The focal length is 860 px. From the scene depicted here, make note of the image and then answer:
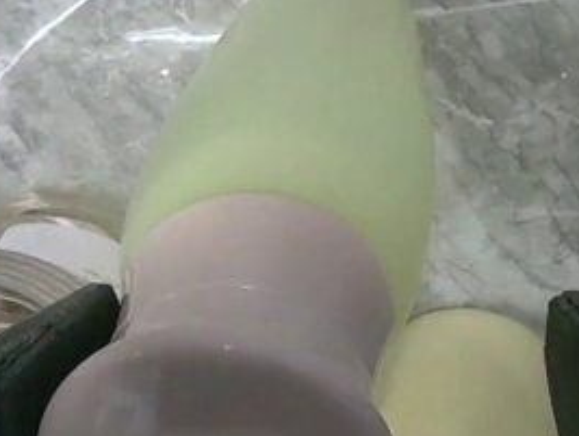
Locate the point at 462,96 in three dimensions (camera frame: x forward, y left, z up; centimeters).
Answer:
(27.2, -5.6, 3.9)

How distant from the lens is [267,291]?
0.109m

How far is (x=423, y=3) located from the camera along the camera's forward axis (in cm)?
26.1

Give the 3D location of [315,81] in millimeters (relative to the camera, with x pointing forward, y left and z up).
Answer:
(158, -5, 25)

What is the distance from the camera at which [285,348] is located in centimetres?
9.8

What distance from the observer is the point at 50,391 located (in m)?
0.118

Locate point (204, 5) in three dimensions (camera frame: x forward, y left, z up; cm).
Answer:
(26.9, 2.6, 6.7)

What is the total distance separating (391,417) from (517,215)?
8.2 centimetres

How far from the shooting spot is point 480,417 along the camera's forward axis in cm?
24.7

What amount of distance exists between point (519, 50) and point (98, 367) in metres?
0.200

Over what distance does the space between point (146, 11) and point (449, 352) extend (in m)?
0.147

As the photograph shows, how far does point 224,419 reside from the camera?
0.320 feet

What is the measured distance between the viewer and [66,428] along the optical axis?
102 millimetres

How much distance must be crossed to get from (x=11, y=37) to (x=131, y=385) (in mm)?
210

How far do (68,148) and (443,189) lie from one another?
0.128 meters

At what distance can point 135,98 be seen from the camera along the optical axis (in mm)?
285

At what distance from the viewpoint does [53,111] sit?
0.291 metres
